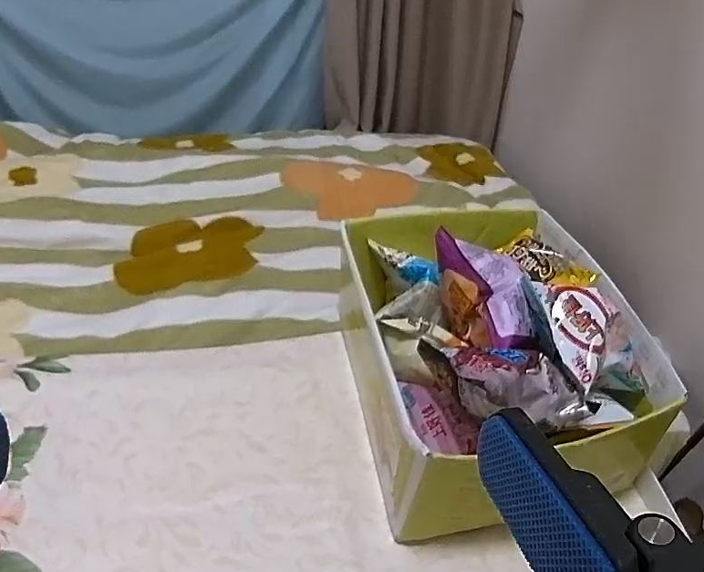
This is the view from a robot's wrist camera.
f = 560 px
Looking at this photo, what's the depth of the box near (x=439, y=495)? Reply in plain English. About 0.42 m from the camera.
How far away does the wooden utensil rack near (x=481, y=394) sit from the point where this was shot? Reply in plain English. I don't see a wooden utensil rack.
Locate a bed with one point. (x=28, y=240)
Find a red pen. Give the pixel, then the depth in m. There isn't a red pen in this view.
